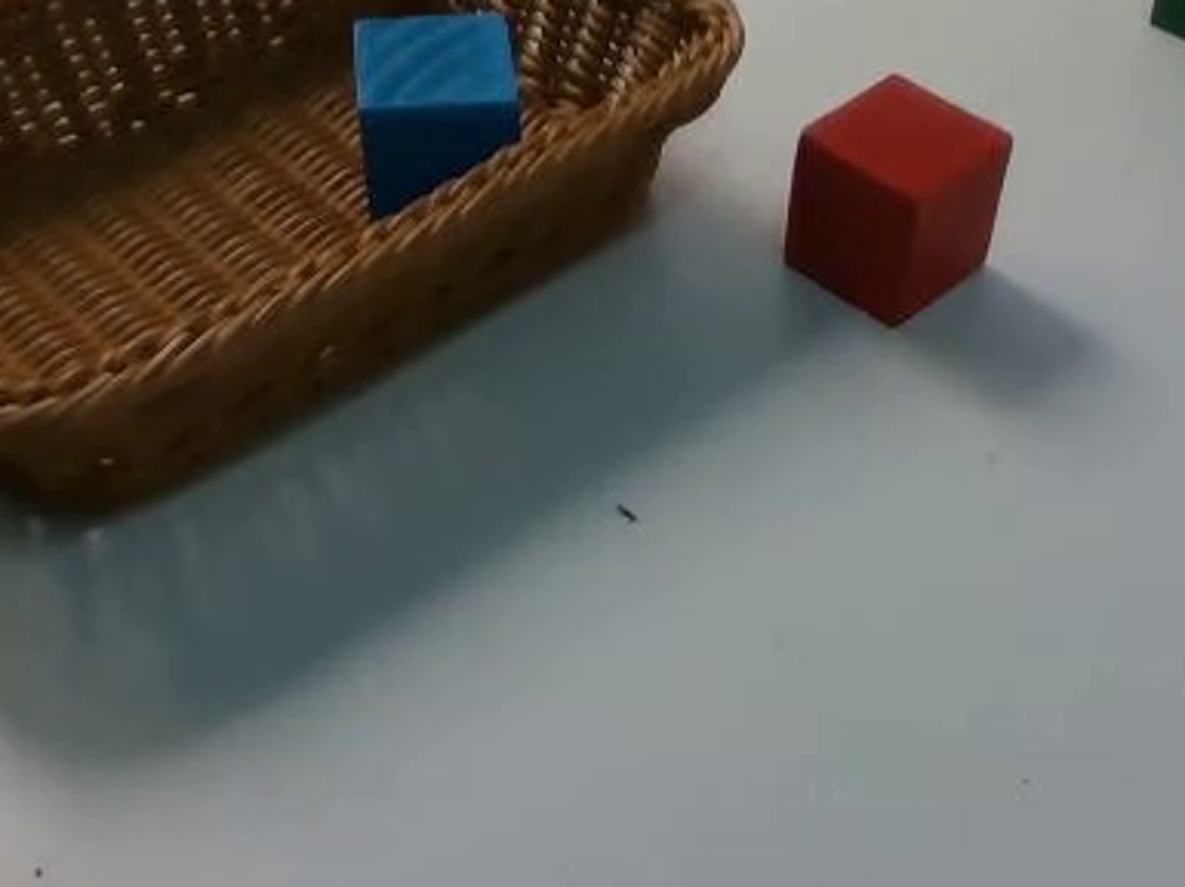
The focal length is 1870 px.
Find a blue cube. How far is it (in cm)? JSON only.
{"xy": [432, 75], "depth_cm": 58.4}
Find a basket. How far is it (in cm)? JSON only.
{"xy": [56, 198], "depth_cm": 63.3}
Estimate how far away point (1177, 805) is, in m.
0.484
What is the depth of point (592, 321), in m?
0.610
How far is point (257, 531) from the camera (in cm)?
54.3
